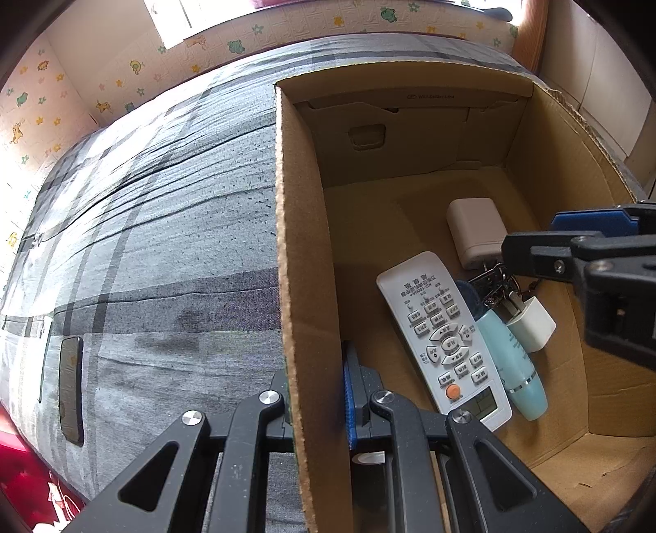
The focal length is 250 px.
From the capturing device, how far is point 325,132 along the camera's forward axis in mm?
168

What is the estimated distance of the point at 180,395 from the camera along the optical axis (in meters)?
0.170

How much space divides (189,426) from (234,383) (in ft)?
0.379

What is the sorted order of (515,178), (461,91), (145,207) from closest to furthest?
(461,91)
(515,178)
(145,207)

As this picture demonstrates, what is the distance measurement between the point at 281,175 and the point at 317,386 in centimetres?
7.8

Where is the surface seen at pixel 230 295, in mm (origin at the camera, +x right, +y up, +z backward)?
(-78, -11, -204)

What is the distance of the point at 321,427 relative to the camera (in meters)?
0.070

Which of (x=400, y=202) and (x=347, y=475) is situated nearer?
(x=347, y=475)

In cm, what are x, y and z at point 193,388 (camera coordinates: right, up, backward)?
(-10.5, -8.4, -17.2)

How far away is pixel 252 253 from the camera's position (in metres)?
0.219

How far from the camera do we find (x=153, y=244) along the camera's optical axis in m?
0.259

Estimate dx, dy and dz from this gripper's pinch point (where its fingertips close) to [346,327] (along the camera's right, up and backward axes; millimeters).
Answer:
(16, 4, -44)

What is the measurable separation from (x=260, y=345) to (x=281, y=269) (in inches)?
4.71

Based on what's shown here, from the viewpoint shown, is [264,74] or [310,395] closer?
[310,395]

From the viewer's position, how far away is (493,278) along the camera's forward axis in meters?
0.149

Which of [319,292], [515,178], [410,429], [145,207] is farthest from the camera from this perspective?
[145,207]

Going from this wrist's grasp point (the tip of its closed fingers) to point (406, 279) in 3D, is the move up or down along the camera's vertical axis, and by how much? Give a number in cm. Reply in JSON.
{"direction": "up", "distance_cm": 3.8}

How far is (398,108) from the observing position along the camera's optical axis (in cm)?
15.1

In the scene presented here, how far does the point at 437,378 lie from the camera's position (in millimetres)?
135

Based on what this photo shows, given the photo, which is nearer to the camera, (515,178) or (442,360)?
(442,360)

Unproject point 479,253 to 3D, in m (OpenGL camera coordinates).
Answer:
(0.108, 0.021, -0.151)

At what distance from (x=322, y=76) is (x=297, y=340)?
0.160 m

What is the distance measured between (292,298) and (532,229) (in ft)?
0.771

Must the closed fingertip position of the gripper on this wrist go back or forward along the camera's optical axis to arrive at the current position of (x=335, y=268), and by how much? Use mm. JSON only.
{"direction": "forward", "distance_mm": 63}

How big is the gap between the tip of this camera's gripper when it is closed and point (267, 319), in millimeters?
72

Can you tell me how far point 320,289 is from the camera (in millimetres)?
97

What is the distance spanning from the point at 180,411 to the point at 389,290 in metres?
0.188
